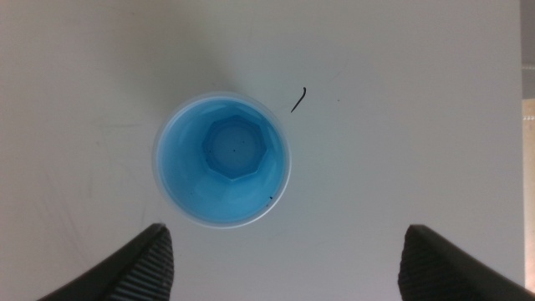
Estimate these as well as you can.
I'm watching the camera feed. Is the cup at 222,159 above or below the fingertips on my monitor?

above

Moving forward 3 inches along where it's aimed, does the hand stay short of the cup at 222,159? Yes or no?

yes

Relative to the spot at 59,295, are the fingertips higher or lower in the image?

higher

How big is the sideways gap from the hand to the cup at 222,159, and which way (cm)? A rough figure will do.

left 4

